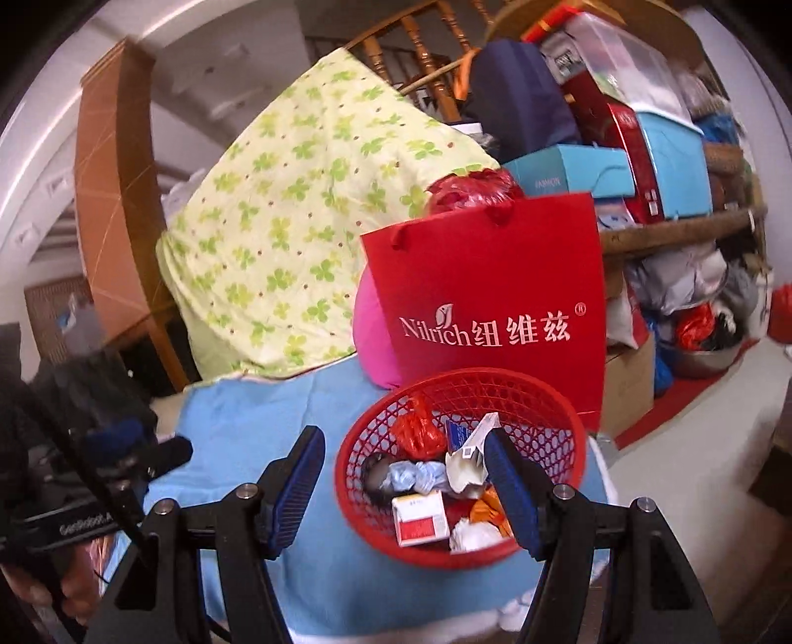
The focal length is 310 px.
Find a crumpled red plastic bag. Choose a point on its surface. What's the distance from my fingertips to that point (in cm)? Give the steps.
Where the fingertips would meet: at (403, 433), depth ≈ 12.9 cm
Crumpled red plastic bag: at (419, 431), depth ≈ 30.7 cm
Ahead = object depth − fingertip depth = 30.7 − 12.9 = 17.8 cm
Right of the fingertips ≈ 1.8 cm
Down from the fingertips ≈ 4.8 cm
Distance = √(ahead² + right² + down²) = √(17.8² + 1.8² + 4.8²) = 18.5 cm
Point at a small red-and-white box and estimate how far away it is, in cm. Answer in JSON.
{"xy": [421, 518], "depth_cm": 24.8}
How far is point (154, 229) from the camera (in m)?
1.055
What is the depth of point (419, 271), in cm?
38.5
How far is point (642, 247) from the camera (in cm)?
50.0
